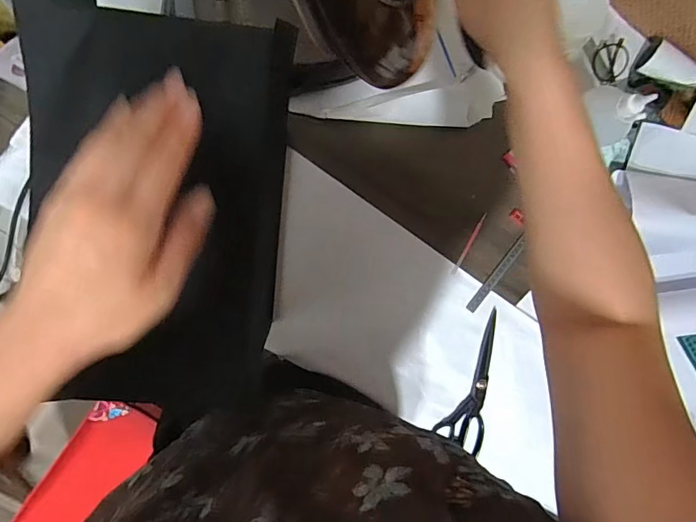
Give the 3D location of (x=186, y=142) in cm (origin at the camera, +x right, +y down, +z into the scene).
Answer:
(-9.6, -7.1, 27.0)

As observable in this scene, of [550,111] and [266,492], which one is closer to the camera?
[266,492]

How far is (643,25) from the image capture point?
27.30 inches

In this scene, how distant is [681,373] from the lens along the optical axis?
75.7cm

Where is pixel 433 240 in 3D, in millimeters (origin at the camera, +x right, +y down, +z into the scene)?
(136, -33, 720)

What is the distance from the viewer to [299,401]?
39.4 cm

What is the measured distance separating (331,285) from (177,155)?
445mm

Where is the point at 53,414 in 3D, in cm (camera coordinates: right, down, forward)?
(-89.1, 46.4, 136.7)

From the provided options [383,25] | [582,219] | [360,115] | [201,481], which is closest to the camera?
[201,481]

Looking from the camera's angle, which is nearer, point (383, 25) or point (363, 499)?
point (363, 499)

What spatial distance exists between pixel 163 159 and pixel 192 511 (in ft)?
0.69

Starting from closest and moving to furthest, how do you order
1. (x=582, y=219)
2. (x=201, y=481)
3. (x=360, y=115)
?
(x=201, y=481)
(x=582, y=219)
(x=360, y=115)

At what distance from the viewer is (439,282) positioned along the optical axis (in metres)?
0.70

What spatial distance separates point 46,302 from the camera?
248 mm

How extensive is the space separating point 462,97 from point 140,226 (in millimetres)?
555

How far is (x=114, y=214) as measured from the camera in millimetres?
251

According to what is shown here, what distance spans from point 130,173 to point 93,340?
0.320 feet

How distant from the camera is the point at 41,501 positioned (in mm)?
891

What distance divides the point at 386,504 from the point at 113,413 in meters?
0.87

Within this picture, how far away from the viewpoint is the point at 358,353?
0.69m

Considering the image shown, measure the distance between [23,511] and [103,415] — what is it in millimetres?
236

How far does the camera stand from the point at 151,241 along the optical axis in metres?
0.26

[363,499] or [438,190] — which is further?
[438,190]
